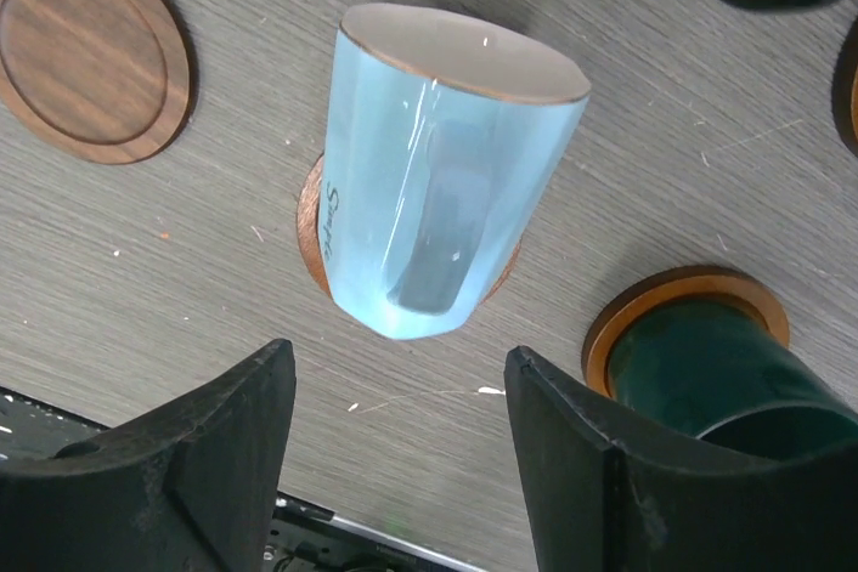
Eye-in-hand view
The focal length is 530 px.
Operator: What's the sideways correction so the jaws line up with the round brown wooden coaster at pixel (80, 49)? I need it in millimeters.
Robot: Left by 136 millimeters.
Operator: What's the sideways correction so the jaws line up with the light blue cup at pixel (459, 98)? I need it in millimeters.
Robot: Right by 17 millimeters.
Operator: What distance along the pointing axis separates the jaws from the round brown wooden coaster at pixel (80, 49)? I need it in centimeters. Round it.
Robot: 14 centimeters.
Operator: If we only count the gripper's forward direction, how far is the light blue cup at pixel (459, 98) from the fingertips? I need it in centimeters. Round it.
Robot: 5 centimeters.
